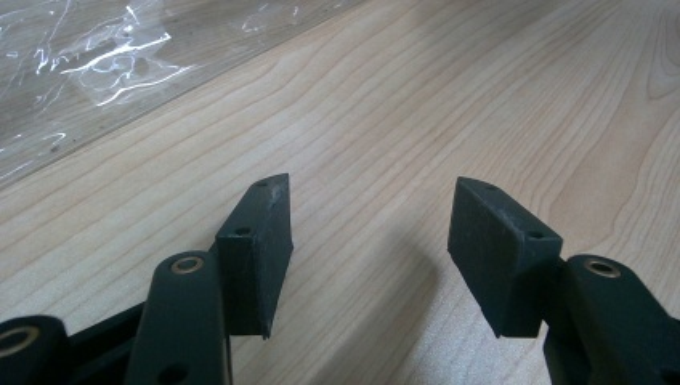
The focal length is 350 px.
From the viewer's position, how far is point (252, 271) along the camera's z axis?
69 mm

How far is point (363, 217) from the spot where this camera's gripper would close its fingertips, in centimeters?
0.6

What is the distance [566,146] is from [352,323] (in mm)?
122

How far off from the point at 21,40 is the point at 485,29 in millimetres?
210

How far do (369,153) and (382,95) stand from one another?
3.2 cm

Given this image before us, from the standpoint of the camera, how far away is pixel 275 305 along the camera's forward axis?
0.257 feet

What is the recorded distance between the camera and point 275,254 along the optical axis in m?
0.079

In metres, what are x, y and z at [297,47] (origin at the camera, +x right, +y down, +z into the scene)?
(-0.018, -0.065, 0.155)

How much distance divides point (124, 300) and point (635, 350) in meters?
0.109

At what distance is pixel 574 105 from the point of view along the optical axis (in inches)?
6.51

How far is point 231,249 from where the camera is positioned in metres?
0.068

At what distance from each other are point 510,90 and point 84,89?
0.179 metres

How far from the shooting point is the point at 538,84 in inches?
6.66

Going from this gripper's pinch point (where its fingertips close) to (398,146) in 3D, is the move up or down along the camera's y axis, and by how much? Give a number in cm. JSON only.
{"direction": "up", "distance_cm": 2.4}

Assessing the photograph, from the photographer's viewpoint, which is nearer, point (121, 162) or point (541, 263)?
point (541, 263)

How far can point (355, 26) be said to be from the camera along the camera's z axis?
0.169m

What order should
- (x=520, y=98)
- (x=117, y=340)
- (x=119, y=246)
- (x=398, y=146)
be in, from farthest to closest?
1. (x=520, y=98)
2. (x=398, y=146)
3. (x=119, y=246)
4. (x=117, y=340)

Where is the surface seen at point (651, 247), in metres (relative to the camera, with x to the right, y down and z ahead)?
(0.117, 0.021, 0.129)

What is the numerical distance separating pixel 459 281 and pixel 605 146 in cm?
10.4

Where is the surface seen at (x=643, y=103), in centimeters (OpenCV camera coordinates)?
(15.5, -4.5, 17.4)

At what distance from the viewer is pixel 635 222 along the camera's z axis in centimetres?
13.4

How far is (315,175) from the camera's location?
123mm

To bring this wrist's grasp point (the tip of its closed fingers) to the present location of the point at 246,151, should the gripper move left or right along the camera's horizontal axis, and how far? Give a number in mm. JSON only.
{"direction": "left", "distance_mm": 43}

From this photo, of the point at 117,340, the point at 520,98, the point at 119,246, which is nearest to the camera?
the point at 117,340

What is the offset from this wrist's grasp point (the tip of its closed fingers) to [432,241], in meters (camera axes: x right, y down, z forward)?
(0.021, 0.010, 0.004)

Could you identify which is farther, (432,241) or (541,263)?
(432,241)
